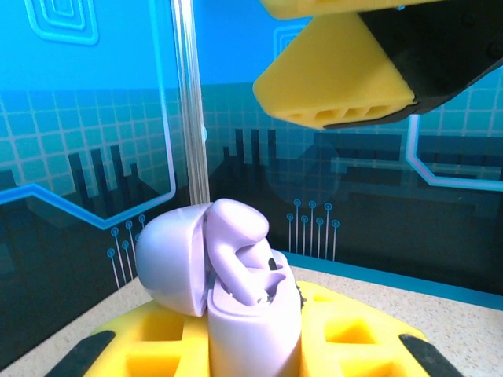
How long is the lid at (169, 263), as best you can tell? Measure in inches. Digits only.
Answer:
0.9
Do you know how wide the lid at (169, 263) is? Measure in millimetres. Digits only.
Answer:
15
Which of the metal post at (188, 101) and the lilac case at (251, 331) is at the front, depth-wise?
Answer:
lilac case
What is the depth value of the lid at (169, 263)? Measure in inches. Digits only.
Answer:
2.4
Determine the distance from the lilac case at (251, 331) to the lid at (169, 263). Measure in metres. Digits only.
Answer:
0.020
